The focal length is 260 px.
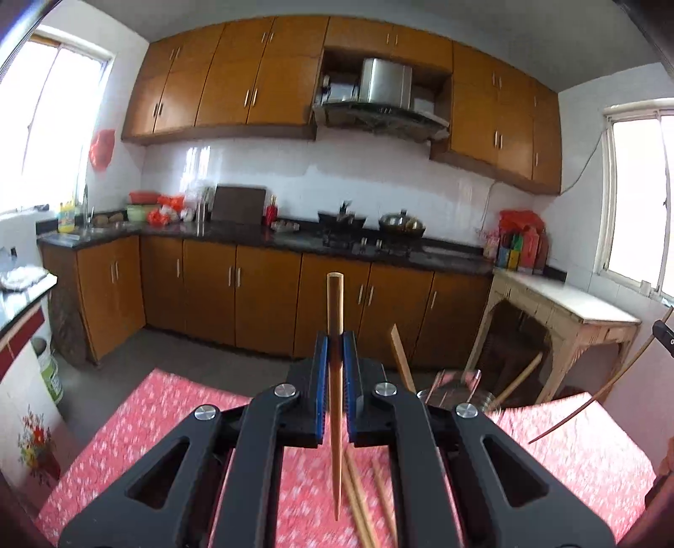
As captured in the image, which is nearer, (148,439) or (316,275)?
(148,439)

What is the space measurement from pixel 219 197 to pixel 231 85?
0.86 meters

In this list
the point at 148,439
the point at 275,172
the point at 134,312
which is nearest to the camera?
the point at 148,439

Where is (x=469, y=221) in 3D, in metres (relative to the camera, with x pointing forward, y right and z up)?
(1.889, 1.087, 0.429)

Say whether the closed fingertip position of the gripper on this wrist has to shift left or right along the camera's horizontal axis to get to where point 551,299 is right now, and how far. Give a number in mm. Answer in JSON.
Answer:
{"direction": "right", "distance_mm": 932}

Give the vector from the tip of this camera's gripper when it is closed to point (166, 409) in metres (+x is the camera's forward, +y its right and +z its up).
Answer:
(0.222, -0.309, -0.212)

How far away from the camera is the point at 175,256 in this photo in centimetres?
139.4

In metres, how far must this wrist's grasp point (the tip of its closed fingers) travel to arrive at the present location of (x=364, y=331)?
1.43

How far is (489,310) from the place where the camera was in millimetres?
1383

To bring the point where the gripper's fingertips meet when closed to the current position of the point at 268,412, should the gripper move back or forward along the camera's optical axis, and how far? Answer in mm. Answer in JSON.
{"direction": "back", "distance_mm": 66}

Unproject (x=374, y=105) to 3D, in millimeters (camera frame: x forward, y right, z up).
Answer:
(1273, 224, 980)

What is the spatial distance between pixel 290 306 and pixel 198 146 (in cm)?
155.1

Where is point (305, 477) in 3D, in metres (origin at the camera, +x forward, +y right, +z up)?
(0.298, -0.046, -0.304)

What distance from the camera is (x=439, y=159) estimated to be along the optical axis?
1706 mm

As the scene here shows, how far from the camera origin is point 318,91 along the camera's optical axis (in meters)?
1.42

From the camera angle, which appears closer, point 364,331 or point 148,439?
point 148,439

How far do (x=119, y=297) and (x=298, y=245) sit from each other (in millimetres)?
1211

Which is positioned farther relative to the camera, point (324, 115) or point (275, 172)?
point (275, 172)

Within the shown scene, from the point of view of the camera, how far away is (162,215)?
5.291ft

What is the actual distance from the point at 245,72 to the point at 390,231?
147.9 cm

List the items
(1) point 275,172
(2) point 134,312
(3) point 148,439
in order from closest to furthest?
1. (3) point 148,439
2. (2) point 134,312
3. (1) point 275,172

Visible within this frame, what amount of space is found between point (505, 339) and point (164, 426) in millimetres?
1577

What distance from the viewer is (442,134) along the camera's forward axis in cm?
144.3

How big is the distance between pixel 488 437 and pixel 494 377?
1.59 metres

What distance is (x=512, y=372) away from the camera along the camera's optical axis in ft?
3.55

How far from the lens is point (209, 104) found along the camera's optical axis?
52.61 inches

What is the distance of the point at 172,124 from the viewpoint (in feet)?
4.47
